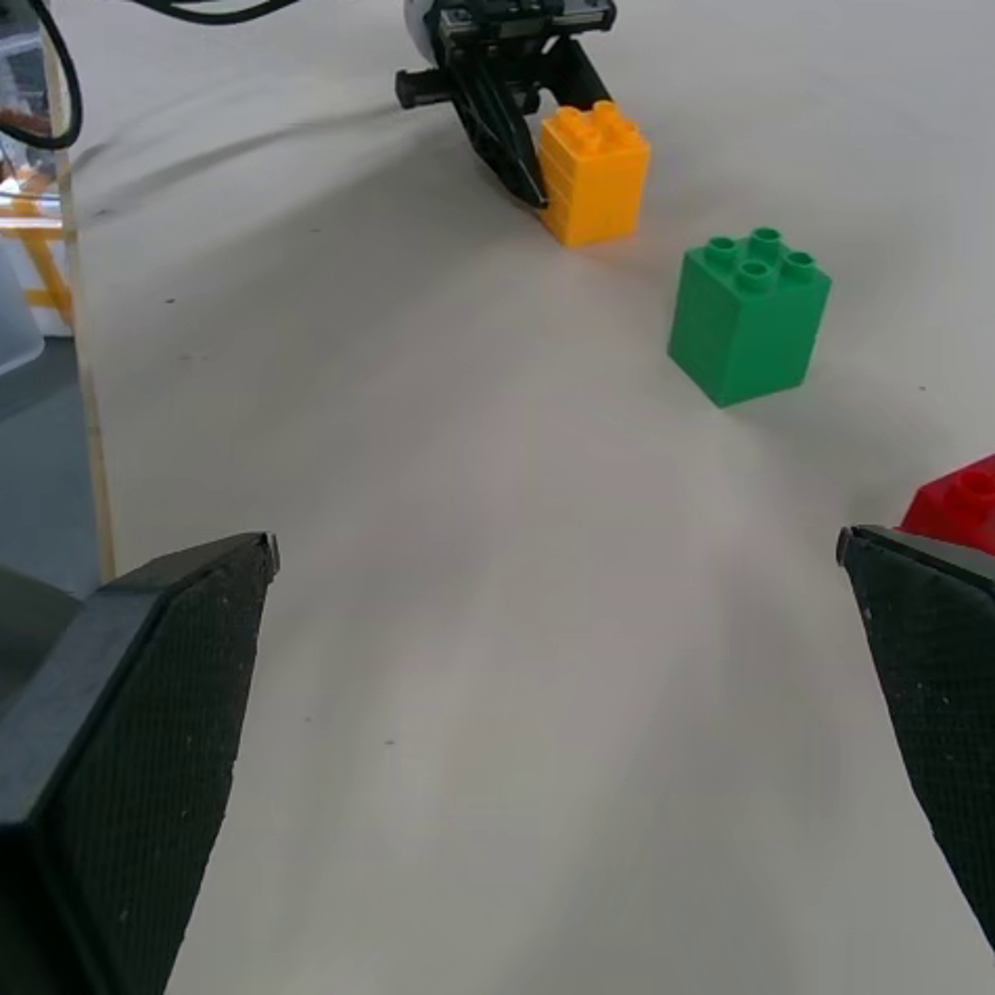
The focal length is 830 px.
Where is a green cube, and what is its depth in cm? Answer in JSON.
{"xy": [749, 314], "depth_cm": 22.6}
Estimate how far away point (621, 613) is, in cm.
18.7
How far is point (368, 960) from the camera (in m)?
0.134
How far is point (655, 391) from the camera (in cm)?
24.7
